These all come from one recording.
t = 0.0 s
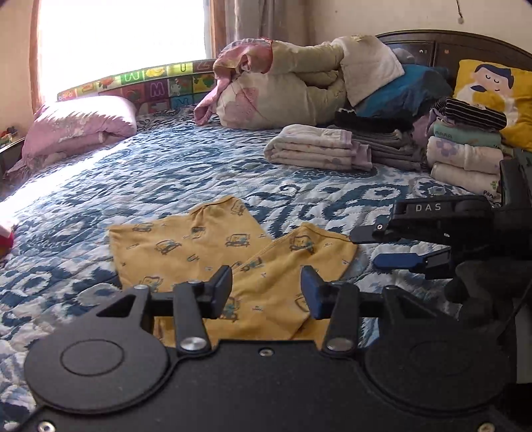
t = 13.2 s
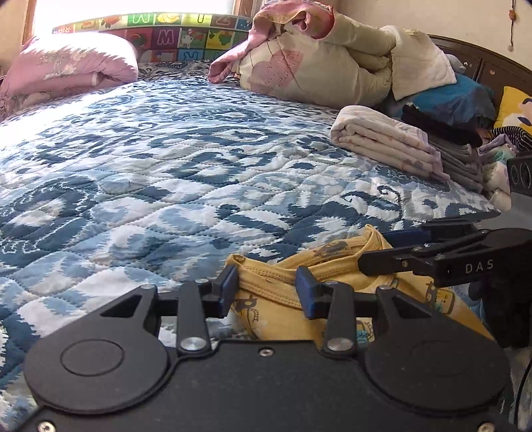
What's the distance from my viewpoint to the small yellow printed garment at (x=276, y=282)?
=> 14.0 cm
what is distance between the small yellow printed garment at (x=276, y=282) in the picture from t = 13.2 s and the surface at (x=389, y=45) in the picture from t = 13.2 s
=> 100.3 cm
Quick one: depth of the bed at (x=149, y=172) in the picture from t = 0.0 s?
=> 57.3 cm
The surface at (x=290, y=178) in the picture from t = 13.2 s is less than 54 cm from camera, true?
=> yes
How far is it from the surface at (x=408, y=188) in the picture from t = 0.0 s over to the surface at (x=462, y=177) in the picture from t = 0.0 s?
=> 16.9 cm
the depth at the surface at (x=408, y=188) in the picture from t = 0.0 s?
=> 44.4 cm
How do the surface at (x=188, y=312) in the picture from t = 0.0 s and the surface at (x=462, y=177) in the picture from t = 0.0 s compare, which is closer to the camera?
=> the surface at (x=188, y=312) in the picture from t = 0.0 s
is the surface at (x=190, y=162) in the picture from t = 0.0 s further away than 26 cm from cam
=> yes
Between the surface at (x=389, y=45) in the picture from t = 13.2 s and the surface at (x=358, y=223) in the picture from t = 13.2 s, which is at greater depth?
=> the surface at (x=389, y=45) in the picture from t = 13.2 s
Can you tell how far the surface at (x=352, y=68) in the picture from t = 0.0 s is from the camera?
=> 88.1 cm
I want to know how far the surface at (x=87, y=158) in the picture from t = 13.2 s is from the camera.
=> 26.7 cm
